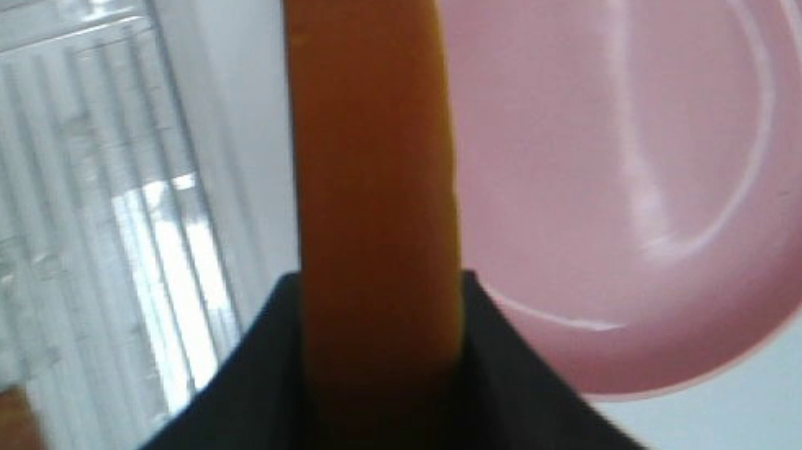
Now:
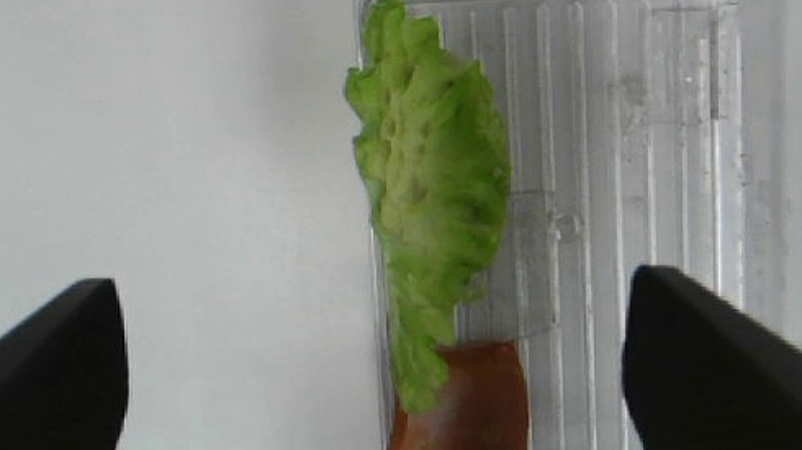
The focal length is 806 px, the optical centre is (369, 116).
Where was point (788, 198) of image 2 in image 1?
[245, 188]
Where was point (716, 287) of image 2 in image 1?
[202, 284]
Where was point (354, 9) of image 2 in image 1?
out of view
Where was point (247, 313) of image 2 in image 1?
out of view
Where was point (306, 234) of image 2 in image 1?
out of view
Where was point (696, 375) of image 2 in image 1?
on the gripper
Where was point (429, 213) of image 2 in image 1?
out of view
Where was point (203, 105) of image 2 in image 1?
out of view
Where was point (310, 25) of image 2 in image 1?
out of view
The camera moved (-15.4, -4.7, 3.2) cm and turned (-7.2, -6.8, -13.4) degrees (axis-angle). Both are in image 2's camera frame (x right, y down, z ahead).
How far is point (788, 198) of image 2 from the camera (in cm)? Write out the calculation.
Same point in image 1: (245, 188)
Lens distortion: small
With the camera's turn undone = (245, 188) rotated by (7.2, 6.8, 13.4) degrees = (340, 68)
Shift in x = 340 - 788 = -448 px
Pixels from centre = 340 - 369 = -29 px
Depth = (focal length * move right - pixels from centre * move ahead) / shift = (806 * (-15.4) - (-29) * 3.2) / (-448) = (-12412.4 - (-92.8)) / (-448) = -12319.6 / (-448) = 27.5 cm
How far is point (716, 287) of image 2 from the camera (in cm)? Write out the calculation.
Same point in image 1: (202, 284)
Lens distortion: small
With the camera's turn undone = (202, 284) rotated by (7.2, 6.8, 13.4) degrees = (279, 148)
Shift in x = 279 - 716 = -437 px
Pixels from centre = 279 - 369 = -90 px
Depth = (focal length * move right - pixels from centre * move ahead) / shift = (806 * (-15.4) - (-90) * 3.2) / (-437) = (-12412.4 - (-288)) / (-437) = -12124.4 / (-437) = 27.7 cm
